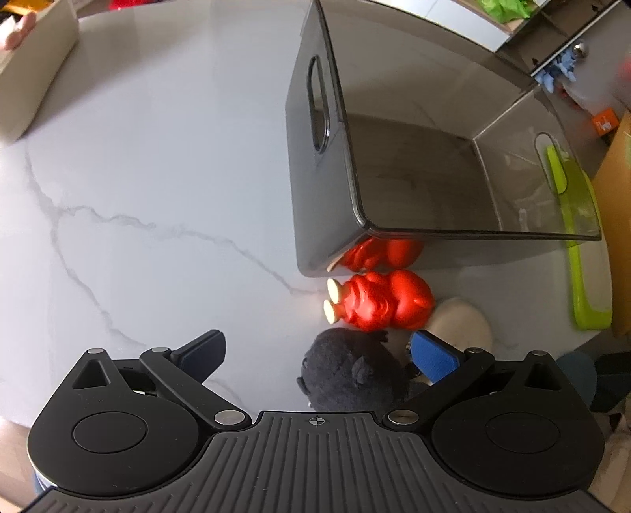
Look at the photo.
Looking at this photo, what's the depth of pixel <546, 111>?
9.4 inches
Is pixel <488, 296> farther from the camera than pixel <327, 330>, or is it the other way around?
Pixel <488, 296>
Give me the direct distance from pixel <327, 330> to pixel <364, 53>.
10.0 inches
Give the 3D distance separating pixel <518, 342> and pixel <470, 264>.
5.6 inches
